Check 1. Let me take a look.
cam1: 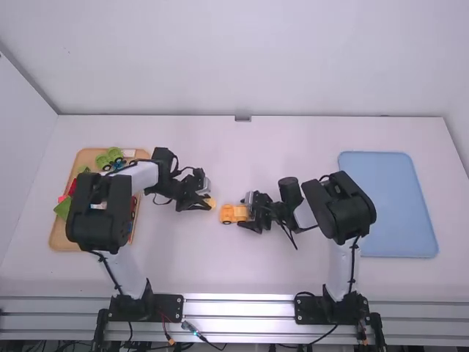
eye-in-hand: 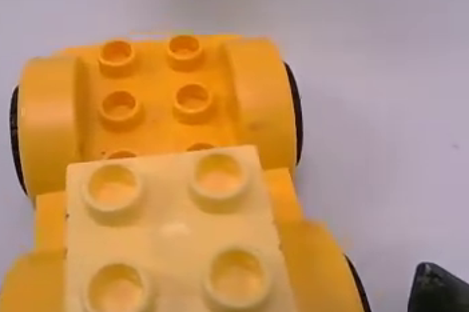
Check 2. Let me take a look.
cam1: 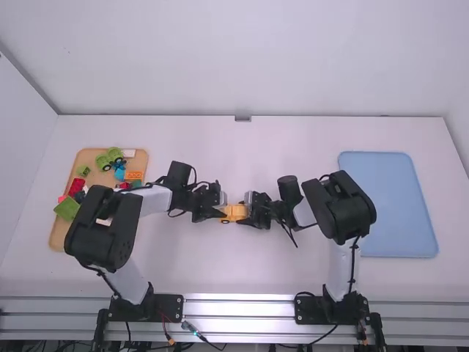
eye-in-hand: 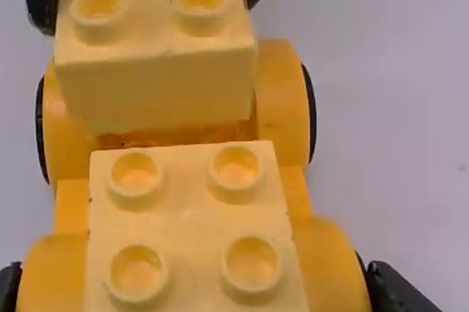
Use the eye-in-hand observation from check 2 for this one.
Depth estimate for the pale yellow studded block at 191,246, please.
approx. 7.8 cm
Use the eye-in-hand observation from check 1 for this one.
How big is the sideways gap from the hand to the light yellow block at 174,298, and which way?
left 0.3 cm
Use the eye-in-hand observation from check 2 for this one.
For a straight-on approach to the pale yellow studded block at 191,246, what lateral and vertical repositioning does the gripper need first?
left 0.1 cm and up 2.0 cm
